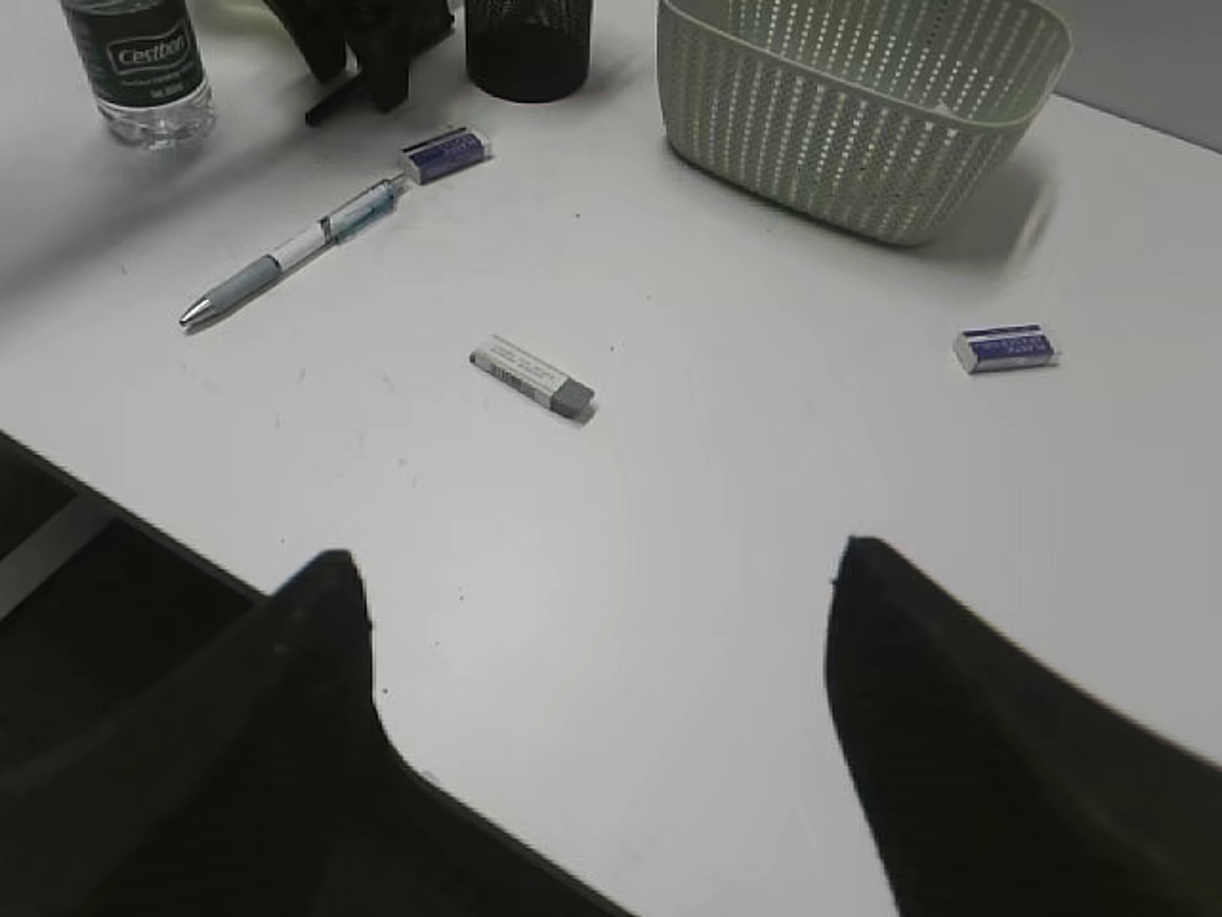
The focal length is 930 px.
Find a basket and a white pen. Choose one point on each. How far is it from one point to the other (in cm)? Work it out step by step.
Basket: pixel (863, 113), depth ~ 44.9 cm
White pen: pixel (375, 201), depth ~ 48.5 cm
Gap across the image ~ 24.5 cm
Depth gap = 48.5 - 44.9 = 3.6 cm
Total distance = sqrt(gap across the image**2 + depth gap**2) = sqrt(24.5**2 + 3.6**2) = 24.8 cm
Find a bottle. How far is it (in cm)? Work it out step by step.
Position in the image: (138, 46)
Edge pixels: (91, 81), (197, 50)
Size in pixels = sqrt((197 - 91)**2 + (81 - 50)**2) = 110 px
Actual size ~ 5.3 cm
Distance = focal length * actual size / size in pixels = 930 * 5.3 / 110 = 44.8 cm
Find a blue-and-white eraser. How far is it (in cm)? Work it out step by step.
Position in the image: (1024, 344)
Edge pixels: (957, 353), (1054, 343)
Size in pixels = sqrt((1054 - 957)**2 + (353 - 343)**2) = 98 px
Actual size ~ 4.8 cm
Distance = focal length * actual size / size in pixels = 930 * 4.8 / 98 = 45.6 cm
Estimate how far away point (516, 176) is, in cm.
52.1
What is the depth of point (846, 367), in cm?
45.4
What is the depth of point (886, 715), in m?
0.10
